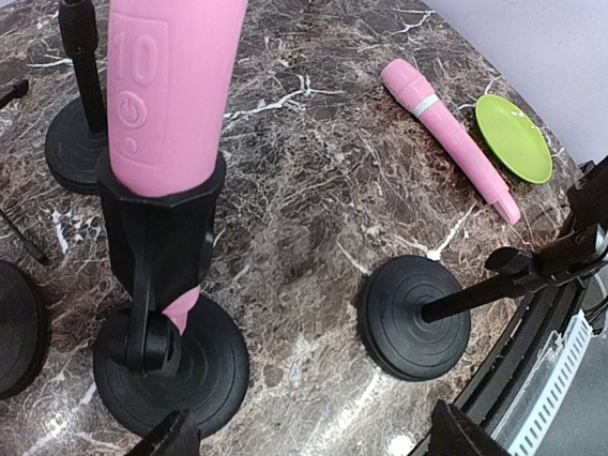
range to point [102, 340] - 21.7 cm.
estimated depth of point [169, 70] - 7.2 cm.
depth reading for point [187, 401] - 21.6 cm.
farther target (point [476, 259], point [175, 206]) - Point [476, 259].
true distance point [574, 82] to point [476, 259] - 45.3 cm.
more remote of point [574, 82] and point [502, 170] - Point [574, 82].
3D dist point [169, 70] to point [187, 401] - 21.2 cm.
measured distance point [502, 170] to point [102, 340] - 47.6 cm.
